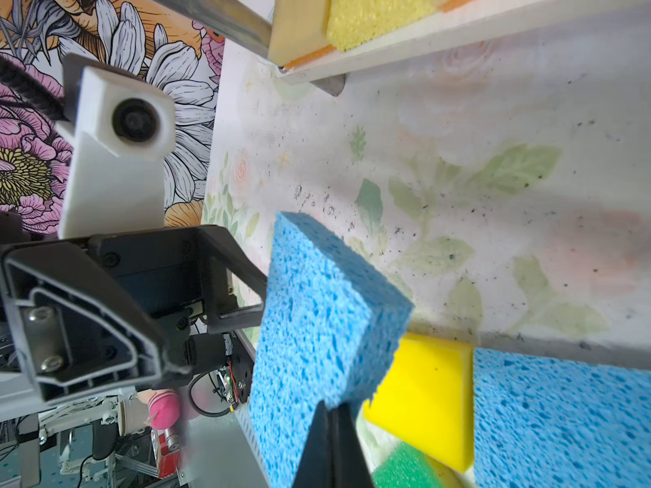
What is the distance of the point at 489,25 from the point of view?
132 mm

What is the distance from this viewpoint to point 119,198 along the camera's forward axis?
0.153 m

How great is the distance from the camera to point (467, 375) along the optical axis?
0.169 metres

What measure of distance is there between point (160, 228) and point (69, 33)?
20.96 inches

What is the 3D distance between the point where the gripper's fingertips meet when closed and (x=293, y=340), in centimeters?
2.7

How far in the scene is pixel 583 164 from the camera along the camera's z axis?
14.8cm

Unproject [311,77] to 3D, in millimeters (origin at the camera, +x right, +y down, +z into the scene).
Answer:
(-12, -136, 247)

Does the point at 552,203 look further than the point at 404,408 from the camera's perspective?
No

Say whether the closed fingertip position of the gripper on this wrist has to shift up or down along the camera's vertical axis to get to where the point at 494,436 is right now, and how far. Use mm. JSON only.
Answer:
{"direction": "down", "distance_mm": 52}

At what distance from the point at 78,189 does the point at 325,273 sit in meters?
0.136

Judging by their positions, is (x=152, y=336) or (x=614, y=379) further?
(x=614, y=379)

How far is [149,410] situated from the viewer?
69.2cm

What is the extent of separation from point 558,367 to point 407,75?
22.4cm

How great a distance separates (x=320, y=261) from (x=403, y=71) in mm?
215

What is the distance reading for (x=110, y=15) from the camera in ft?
1.615

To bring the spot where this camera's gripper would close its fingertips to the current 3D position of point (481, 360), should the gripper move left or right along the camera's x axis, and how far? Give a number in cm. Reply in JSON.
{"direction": "right", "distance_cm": 9.7}

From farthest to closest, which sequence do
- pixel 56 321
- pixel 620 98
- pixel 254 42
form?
pixel 254 42
pixel 620 98
pixel 56 321

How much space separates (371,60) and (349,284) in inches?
6.73

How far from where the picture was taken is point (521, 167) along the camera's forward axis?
170 mm

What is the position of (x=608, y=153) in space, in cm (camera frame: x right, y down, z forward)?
(14.8, -4.4, 14.1)

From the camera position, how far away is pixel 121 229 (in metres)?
0.161

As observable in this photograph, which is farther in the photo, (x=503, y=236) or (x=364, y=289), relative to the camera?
(x=503, y=236)

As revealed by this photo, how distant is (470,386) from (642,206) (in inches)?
4.96

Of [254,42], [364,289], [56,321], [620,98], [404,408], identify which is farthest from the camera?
[254,42]

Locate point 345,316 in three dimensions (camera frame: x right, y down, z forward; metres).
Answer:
(0.006, 0.021, 0.081)

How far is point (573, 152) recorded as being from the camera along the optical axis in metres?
0.152

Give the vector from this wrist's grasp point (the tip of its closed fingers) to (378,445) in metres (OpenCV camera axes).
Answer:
(0.046, 0.120, 0.153)
